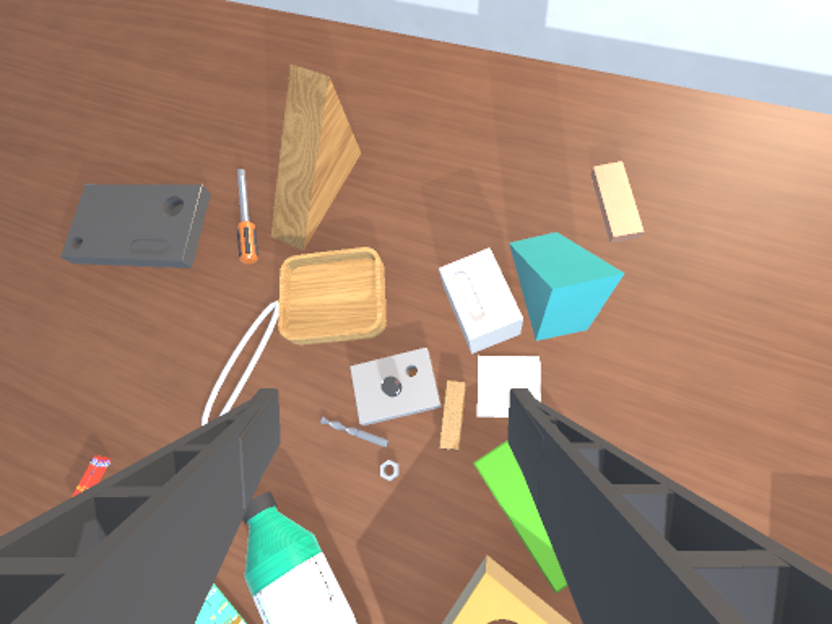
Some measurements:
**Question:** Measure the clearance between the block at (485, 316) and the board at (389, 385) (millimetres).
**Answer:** 38

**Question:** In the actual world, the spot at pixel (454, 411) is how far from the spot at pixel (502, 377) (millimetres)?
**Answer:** 59

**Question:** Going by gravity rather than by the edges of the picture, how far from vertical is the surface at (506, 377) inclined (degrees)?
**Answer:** 90

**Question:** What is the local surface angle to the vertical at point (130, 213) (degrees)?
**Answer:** 90

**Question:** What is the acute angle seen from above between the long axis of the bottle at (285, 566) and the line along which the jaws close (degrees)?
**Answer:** 58

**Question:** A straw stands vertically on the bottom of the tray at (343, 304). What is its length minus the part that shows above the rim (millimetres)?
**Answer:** 18

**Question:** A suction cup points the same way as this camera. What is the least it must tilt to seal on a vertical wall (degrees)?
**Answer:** 70

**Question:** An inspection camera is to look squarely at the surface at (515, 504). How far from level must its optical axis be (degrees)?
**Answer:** 90

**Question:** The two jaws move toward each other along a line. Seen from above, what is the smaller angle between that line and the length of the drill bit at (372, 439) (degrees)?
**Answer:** 20

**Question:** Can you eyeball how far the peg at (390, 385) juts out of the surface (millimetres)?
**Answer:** 13

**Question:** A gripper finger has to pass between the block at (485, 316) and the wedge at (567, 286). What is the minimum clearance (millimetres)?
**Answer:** 13

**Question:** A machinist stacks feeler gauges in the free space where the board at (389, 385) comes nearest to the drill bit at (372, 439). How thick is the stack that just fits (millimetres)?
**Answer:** 5

